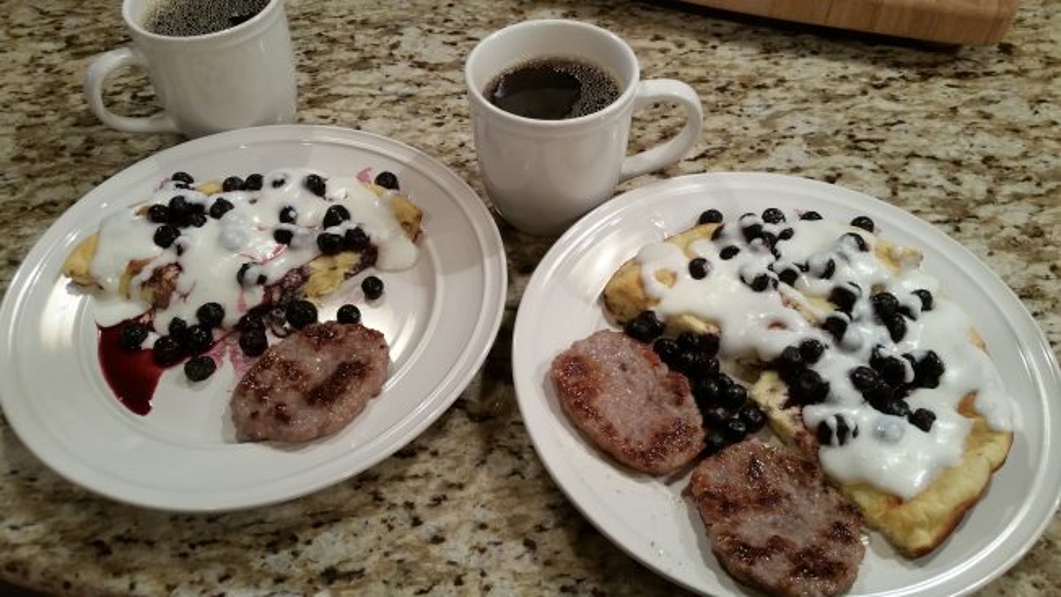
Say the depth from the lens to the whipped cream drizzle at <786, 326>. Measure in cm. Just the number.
50.5
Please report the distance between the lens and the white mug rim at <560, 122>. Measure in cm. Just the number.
51.4
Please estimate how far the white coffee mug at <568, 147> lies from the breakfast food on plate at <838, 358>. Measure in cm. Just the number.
16.1
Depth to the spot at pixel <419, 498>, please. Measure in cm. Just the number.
48.8
